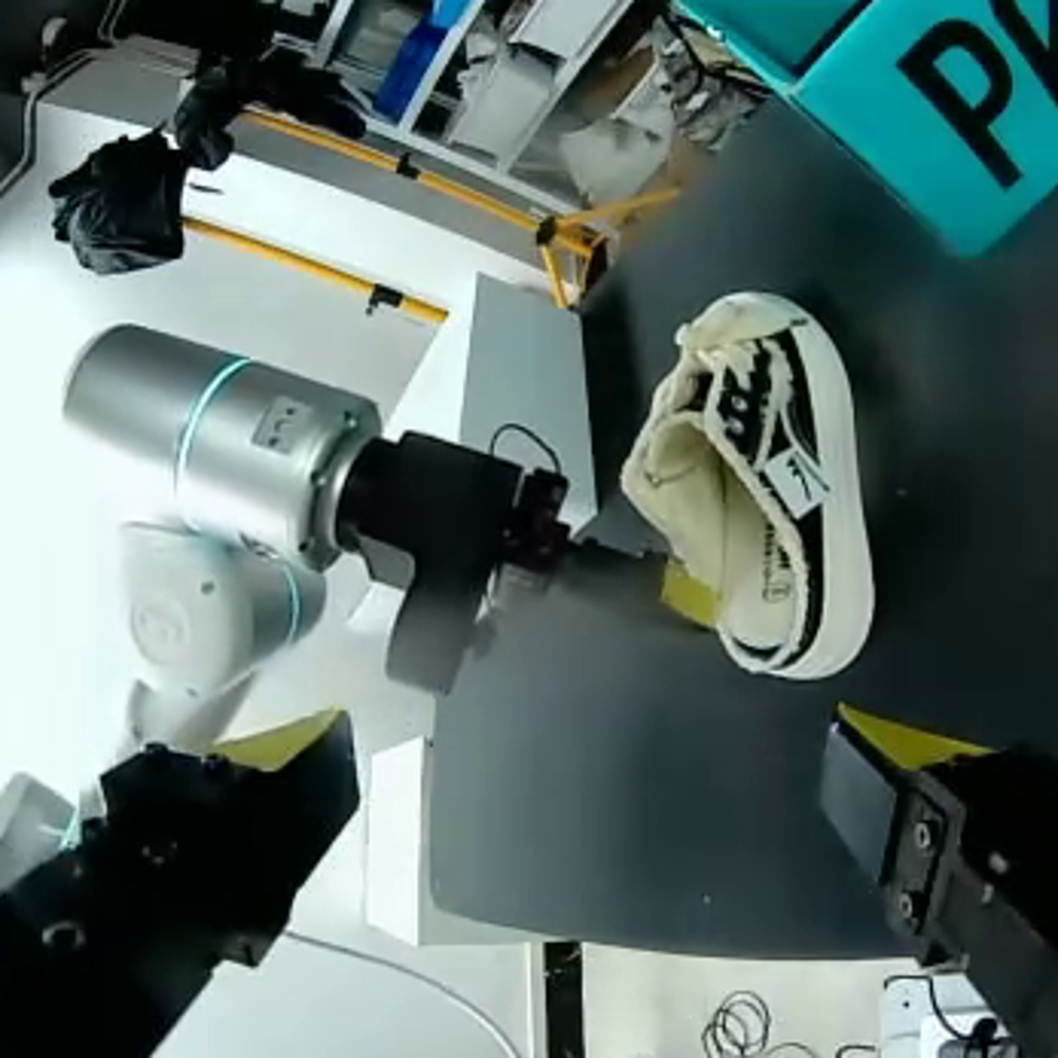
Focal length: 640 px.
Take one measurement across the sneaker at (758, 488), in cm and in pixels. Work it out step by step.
True size ≈ 12.6 cm
Endpoints: (634, 503), (858, 477)
Apparent size = √((858 − 634)² + (503 − 477)²) = 226 px
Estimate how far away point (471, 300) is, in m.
0.674
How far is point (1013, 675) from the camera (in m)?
0.232
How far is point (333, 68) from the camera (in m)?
2.063
